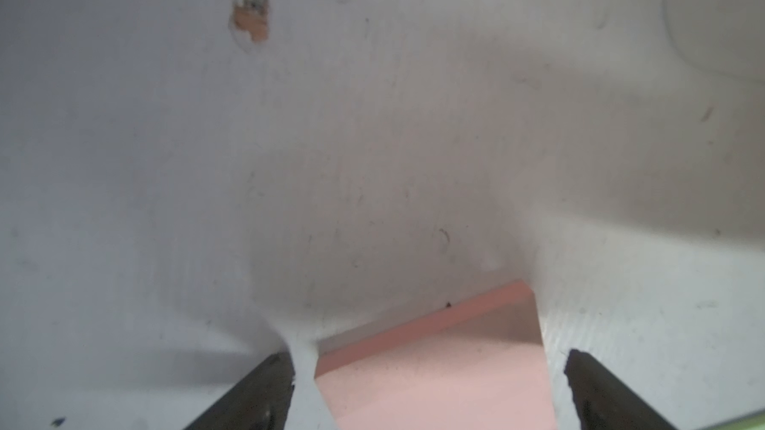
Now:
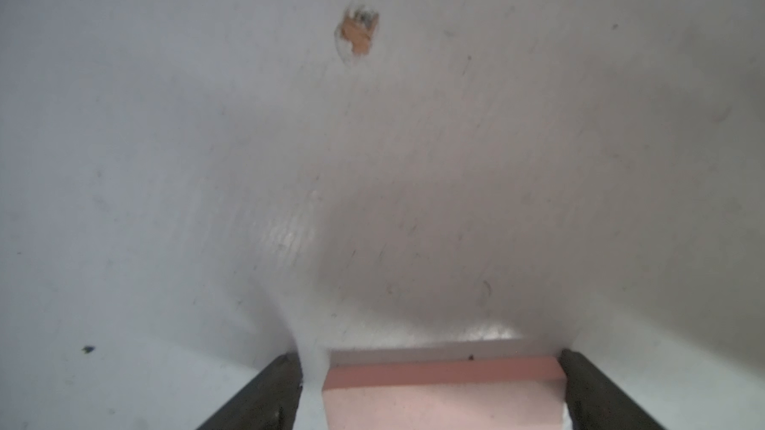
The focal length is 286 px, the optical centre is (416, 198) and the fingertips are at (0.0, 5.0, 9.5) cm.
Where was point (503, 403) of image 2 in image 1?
[486, 335]
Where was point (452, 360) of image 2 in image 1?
[432, 313]
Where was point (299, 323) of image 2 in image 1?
[279, 323]
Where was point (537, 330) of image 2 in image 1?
[500, 260]
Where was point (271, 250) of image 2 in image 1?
[225, 260]
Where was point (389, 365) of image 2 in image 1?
[371, 334]
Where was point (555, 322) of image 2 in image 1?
[514, 247]
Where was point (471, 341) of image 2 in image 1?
[444, 289]
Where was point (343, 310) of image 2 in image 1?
[316, 297]
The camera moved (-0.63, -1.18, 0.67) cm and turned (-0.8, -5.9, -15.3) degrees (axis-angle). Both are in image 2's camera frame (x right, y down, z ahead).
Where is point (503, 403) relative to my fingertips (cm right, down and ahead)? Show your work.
Same point in image 1: (486, 335)
Lens distortion: small
Without the rotation = (486, 335) rotated by (0.8, 5.9, 15.3) degrees = (478, 351)
Parallax in y = 351 − 403 = -52 px
Pixels from centre = 351 − 198 = 153 px
Depth = (focal length × move down − pixels from centre × move ahead) / parallax = (286 × (-1.18) − 153 × 0.67) / (-52) = (-337.48 − 102.51) / (-52) = -439.99 / (-52) = 8.5 cm
Right of the camera ≈ 2.5 cm
Down from the camera ≈ 5.7 cm
From the fingertips = (right, down, depth) − fingertips = (2.5, 5.7, 8.5) − (0.0, 5.0, 9.5) = (2.5, 0.7, -1.0) cm
Between the fingers? maybe
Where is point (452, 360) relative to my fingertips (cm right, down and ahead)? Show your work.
Same point in image 1: (432, 313)
Lens distortion: small
Without the rotation = (432, 313) rotated by (0.8, 5.9, 15.3) degrees = (431, 313)
Parallax in y = 313 − 360 = -47 px
Pixels from centre = 313 − 198 = 115 px
Depth = (focal length × move down − pixels from centre × move ahead) / parallax = (286 × (-1.18) − 115 × 0.67) / (-47) = (-337.48 − 77.05) / (-47) = -414.53 / (-47) = 8.8 cm
Right of the camera ≈ 1.1 cm
Down from the camera ≈ 4.7 cm
From the fingertips = (right, down, depth) − fingertips = (1.1, 4.7, 8.8) − (0.0, 5.0, 9.5) = (1.1, -0.3, -0.7) cm
Between the fingers? yes
